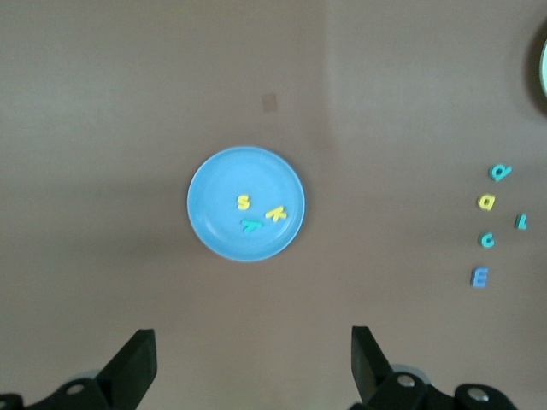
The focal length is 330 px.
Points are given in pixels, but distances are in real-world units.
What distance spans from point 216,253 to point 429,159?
403 millimetres

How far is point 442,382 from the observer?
67.2cm

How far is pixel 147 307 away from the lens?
626 millimetres

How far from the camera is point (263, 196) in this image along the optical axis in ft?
1.880

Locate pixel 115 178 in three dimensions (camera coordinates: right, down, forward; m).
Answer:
(-0.277, -0.053, 0.570)

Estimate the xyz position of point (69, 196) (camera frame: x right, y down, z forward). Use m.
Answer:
(-0.362, -0.021, 0.576)

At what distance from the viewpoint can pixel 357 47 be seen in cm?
52.6

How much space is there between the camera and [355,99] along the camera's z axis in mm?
545

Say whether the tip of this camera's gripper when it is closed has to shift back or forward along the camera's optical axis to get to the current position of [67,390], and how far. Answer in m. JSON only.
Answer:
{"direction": "back", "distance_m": 0.062}

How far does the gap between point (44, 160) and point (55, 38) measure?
0.196 meters

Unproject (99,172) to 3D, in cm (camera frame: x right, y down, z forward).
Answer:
(-30.4, -6.3, 56.7)

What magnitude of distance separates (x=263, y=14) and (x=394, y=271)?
0.494 meters

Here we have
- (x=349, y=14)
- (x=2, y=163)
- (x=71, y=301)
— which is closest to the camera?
(x=349, y=14)

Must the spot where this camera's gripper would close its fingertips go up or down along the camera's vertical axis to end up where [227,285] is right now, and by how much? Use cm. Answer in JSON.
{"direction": "down", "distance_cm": 8.1}

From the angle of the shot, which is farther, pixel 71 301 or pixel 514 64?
pixel 71 301

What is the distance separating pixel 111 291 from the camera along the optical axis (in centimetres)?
61.9

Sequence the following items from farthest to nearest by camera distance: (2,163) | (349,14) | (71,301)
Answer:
(71,301) → (2,163) → (349,14)

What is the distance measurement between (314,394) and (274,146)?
0.507 m

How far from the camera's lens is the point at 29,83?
1.749ft

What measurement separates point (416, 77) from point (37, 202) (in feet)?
2.242

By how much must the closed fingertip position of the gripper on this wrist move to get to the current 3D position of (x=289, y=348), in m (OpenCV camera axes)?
(0.036, 0.212, 0.485)

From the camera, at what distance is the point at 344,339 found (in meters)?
0.647

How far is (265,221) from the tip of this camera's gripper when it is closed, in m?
0.420

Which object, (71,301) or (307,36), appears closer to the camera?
(307,36)

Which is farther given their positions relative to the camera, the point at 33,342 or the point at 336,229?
the point at 33,342

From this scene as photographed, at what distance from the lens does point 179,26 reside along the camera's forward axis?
1.694 ft

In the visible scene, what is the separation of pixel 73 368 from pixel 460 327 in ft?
2.524
